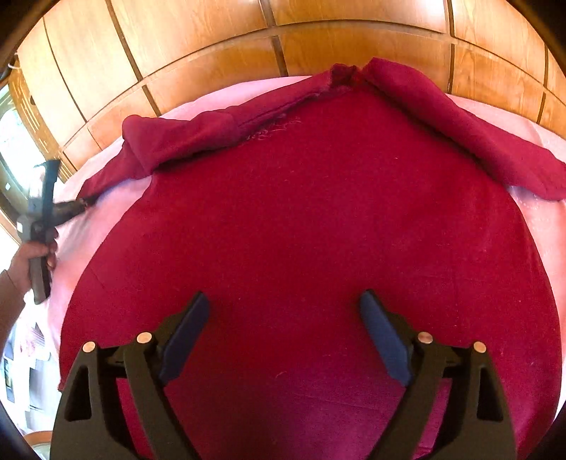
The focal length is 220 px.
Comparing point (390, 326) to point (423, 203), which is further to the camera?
point (423, 203)

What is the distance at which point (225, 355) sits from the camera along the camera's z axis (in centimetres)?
9.9

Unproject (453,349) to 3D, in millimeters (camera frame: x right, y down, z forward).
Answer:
(68, 44, 58)

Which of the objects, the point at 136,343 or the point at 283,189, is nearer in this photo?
the point at 136,343

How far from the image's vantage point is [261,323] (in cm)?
10.6

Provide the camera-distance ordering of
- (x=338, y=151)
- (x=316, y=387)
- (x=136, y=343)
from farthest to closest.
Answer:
(x=338, y=151) > (x=316, y=387) > (x=136, y=343)

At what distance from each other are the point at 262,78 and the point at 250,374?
21.43 inches

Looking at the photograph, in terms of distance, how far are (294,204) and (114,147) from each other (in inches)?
25.78

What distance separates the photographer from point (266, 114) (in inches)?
8.71

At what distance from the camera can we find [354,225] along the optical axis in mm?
130

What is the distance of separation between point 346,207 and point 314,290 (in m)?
0.06

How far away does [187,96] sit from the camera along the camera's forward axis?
46.0cm

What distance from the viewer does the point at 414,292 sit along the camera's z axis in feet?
0.32

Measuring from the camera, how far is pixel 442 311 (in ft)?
0.29

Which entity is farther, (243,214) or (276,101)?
(276,101)

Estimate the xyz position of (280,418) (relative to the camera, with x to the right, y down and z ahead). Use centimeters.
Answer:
(-0.1, 8.4, 7.6)

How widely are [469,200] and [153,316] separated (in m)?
0.24

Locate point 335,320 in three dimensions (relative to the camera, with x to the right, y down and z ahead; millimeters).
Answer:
(26, 40, 100)

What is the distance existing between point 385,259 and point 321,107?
0.20 metres

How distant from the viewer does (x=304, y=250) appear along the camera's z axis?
0.13 m

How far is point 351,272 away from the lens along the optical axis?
11.3 centimetres

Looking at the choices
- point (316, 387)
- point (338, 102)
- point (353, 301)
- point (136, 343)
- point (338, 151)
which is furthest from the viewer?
point (338, 102)

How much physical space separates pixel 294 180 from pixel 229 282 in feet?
0.29
